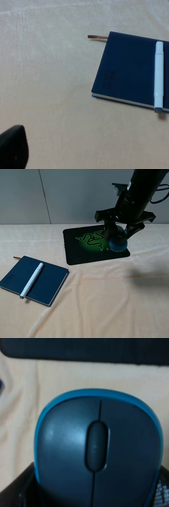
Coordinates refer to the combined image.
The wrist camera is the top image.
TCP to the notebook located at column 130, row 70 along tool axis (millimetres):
271
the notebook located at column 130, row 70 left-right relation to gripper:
right
